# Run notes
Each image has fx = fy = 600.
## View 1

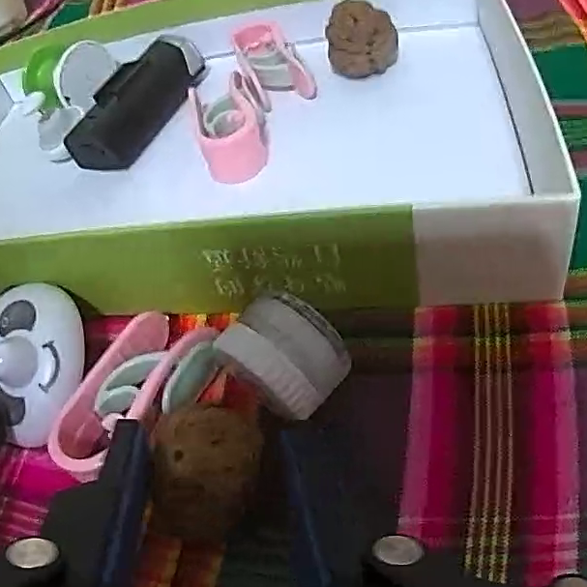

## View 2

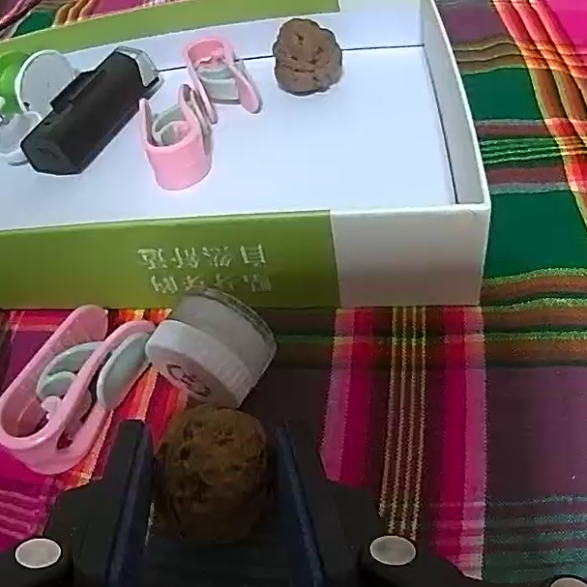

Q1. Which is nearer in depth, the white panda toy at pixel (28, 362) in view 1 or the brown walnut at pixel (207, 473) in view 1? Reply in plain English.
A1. Out of the white panda toy at pixel (28, 362) in view 1 and the brown walnut at pixel (207, 473) in view 1, closest to the camera is the brown walnut.

